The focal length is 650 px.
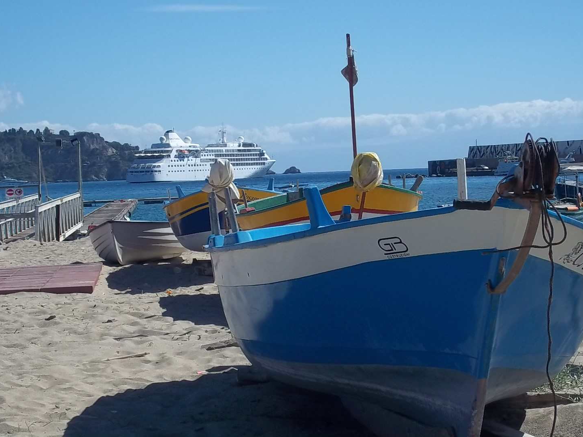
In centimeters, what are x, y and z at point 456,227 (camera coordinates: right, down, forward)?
(73, 4, 289)

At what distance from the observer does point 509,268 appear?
9.40 feet

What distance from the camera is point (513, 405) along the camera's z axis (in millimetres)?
3996

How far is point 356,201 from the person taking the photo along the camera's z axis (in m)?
7.74

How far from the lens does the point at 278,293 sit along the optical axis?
3.80 meters

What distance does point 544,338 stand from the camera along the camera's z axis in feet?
11.0

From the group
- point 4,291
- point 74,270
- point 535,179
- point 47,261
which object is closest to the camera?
point 535,179

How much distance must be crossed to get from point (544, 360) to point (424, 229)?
1154 mm

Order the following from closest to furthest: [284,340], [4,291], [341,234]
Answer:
[341,234] < [284,340] < [4,291]

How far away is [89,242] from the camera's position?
16.3 m

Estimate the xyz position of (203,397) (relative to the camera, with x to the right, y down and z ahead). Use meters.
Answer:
(-0.61, 1.24, 4.48)

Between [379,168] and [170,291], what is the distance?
4.39 m

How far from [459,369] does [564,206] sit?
21.4 m

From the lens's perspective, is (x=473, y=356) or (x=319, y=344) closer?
(x=473, y=356)

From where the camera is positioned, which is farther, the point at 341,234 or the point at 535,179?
the point at 341,234

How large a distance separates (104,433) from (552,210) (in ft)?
9.13

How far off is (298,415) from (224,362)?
1.39 meters

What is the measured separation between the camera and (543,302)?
10.4ft

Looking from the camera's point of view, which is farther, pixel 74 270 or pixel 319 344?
pixel 74 270

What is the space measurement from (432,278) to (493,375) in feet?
1.95

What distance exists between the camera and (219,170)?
7.91 metres

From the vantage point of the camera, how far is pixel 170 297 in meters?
8.19

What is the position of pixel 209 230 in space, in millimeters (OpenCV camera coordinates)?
(-1335, 189, 10615)
